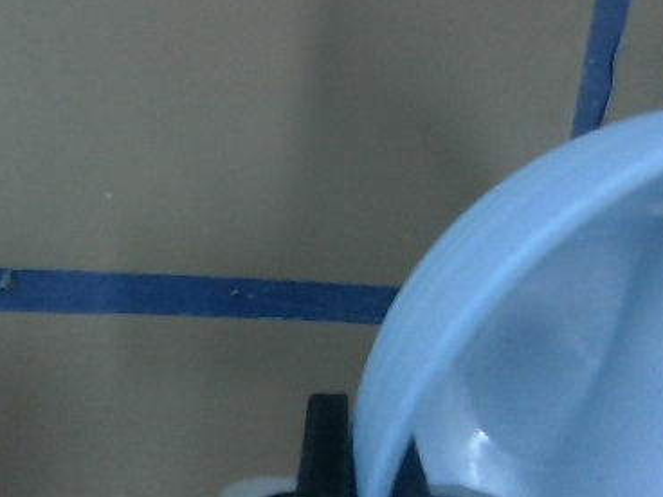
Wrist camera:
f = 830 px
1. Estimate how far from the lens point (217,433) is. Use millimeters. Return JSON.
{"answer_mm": 211}
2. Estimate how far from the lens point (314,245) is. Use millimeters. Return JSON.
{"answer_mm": 206}
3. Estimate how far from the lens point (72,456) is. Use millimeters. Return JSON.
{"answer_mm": 201}
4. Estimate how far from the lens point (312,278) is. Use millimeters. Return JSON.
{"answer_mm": 208}
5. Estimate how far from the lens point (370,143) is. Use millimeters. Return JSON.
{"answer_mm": 204}
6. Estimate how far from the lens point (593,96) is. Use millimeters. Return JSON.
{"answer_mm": 219}
